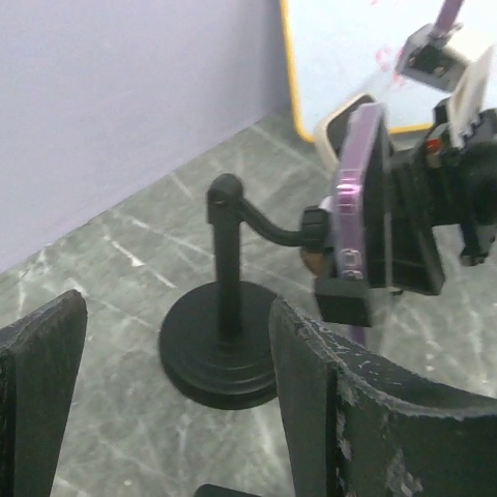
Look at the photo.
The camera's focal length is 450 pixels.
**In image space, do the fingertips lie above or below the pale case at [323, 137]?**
Below.

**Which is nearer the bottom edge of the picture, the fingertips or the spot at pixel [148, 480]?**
The spot at pixel [148, 480].

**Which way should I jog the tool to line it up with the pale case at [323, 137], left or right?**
Right.

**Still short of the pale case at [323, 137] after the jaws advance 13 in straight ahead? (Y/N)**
N.

